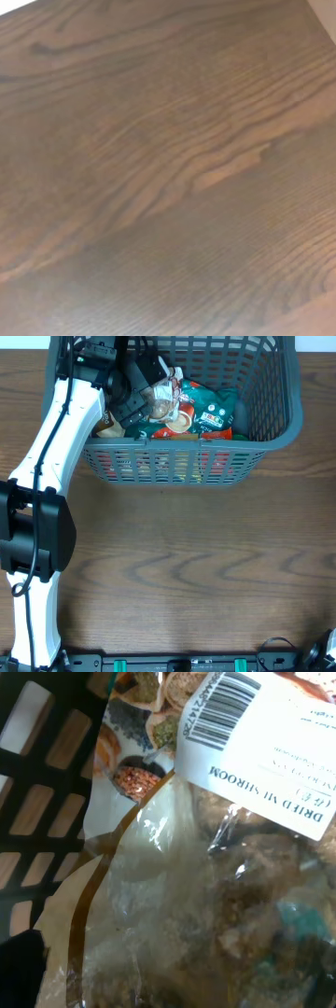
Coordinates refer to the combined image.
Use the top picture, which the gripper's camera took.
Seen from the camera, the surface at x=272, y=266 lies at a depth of 46.4 cm.
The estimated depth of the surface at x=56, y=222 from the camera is 46.7 cm.
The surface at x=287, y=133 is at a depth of 49.4 cm.
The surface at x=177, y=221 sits 47.1 cm from the camera.
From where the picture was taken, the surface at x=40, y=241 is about 46.3 cm away.
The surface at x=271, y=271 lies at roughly 46.3 cm from the camera.
